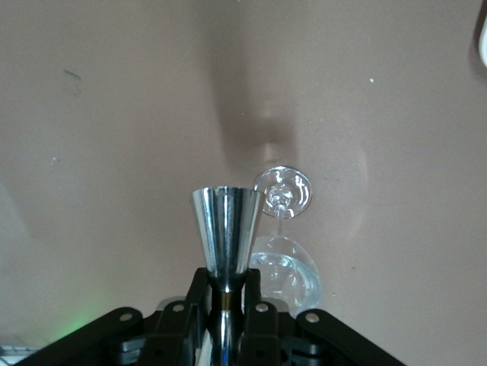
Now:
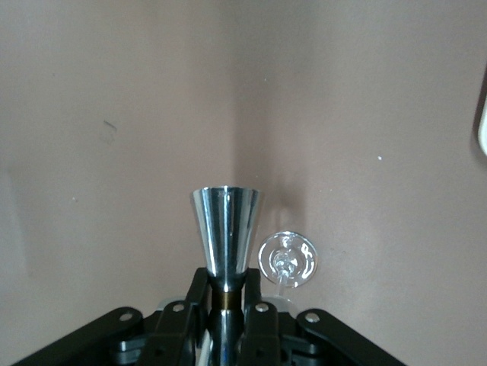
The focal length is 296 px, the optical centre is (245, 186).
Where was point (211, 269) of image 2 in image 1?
moved
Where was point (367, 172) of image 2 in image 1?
[358, 97]
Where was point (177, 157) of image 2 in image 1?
[154, 102]
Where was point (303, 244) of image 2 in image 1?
[297, 176]
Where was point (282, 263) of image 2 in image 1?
[278, 197]
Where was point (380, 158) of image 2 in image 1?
[371, 80]
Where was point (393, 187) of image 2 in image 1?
[386, 110]
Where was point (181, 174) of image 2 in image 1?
[162, 120]
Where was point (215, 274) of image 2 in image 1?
moved
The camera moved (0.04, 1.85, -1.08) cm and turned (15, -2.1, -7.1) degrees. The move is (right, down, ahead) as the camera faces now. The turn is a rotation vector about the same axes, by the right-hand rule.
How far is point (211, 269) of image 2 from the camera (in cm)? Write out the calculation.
Same point in image 1: it moved, so can't triangulate
Depth: about 14.2 cm
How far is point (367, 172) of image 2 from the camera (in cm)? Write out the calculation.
Same point in image 1: (358, 97)
Lens distortion: small
Corrected for the turn = (358, 97) rotated by (-15, 2.1, 7.1) degrees = (371, 191)
Disparity in y = 191 - 172 = 19 px
Pixels from centre = 191 - 186 = 5 px
Depth = (focal length * move down - pixels from centre * move ahead) / disparity = (296 * 1.85 - 5 * (-1.08)) / 19 = (547.6 - (-5.4)) / 19 = 553 / 19 = 29.1 cm
